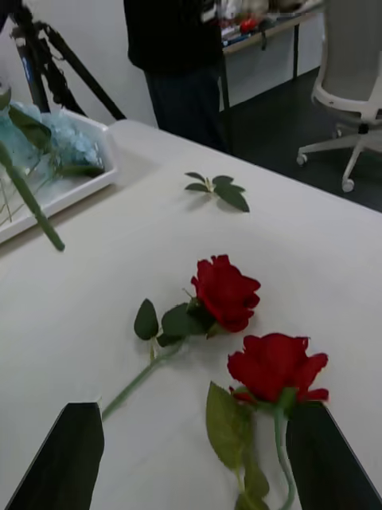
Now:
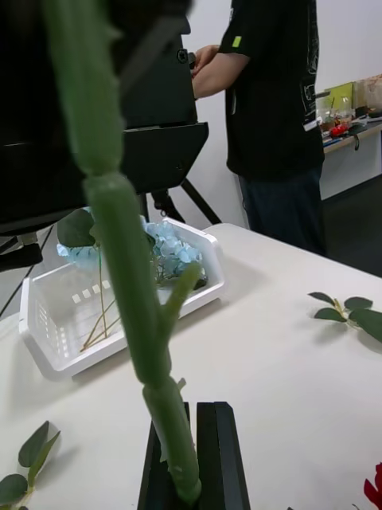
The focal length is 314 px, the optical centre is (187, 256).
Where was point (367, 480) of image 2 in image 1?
[193, 276]
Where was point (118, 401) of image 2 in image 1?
[26, 267]
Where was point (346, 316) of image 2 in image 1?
[212, 190]
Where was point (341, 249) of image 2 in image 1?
[247, 152]
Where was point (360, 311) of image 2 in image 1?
[221, 186]
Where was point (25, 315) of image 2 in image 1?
out of view
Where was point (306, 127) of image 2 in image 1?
[204, 18]
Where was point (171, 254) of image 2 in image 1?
[67, 144]
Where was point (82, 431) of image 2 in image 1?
out of view
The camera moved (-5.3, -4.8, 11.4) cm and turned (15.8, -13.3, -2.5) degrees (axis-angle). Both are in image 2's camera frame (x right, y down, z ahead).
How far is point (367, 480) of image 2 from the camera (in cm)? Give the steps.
Same point in image 1: (193, 276)
Lens distortion: too large to triangulate
Estimated depth ≈ 25.6 cm
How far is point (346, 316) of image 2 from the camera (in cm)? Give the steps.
Same point in image 1: (212, 190)
Lens distortion: small
With the camera's turn undone = (212, 190) rotated by (-15.8, 13.3, 2.5) degrees = (288, 280)
Shift in x = 288 - 346 = -58 px
Pixels from centre = 288 - 187 = 101 px
Depth = (focal length · move right - pixels from centre · move ahead) / shift = (314 · (-5.3) - 101 · 11.4) / (-58) = (-1664.2 - 1151.4) / (-58) = -2815.6 / (-58) = 48.5 cm
